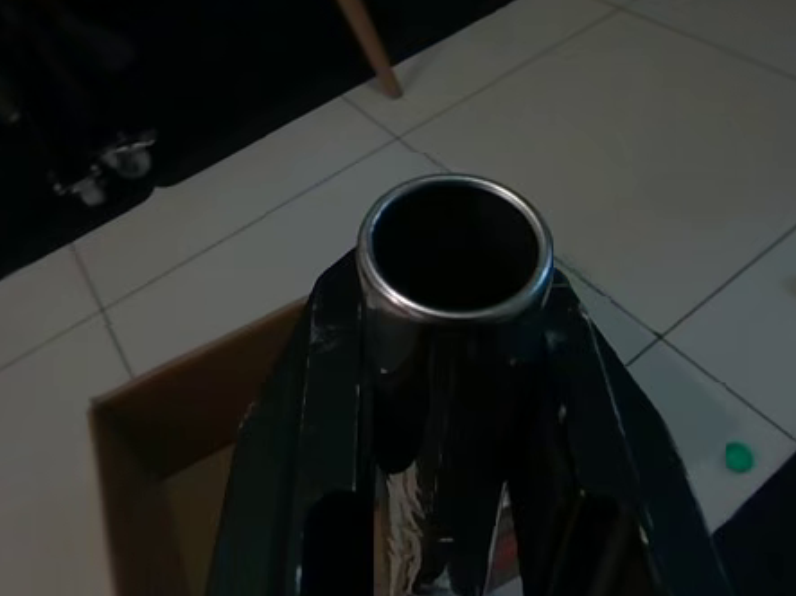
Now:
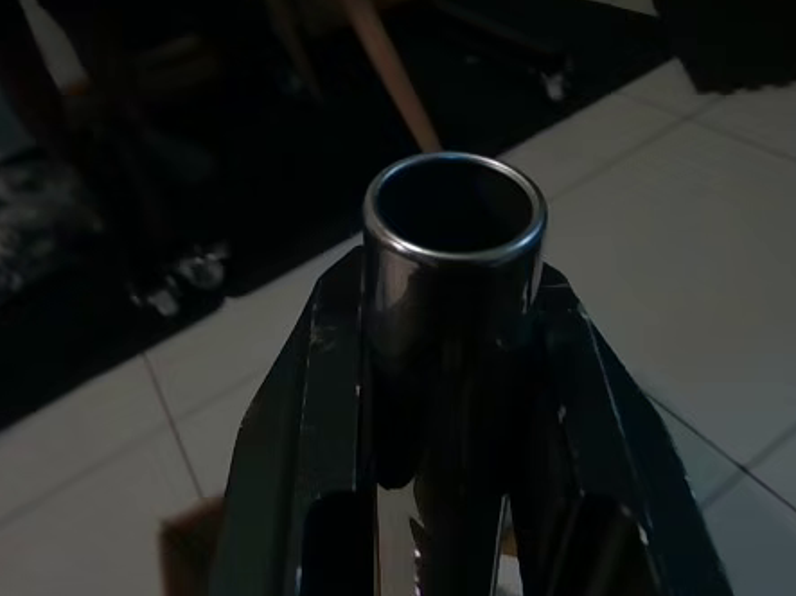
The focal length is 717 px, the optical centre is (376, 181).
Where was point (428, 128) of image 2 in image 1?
[365, 17]
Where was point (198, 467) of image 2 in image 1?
[128, 348]
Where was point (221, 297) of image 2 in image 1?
[151, 187]
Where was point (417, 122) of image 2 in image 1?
[354, 11]
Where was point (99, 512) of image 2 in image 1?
[30, 397]
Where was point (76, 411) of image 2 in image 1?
[0, 302]
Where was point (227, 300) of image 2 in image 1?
[156, 190]
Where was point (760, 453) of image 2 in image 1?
[675, 323]
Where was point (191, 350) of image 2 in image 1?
[119, 239]
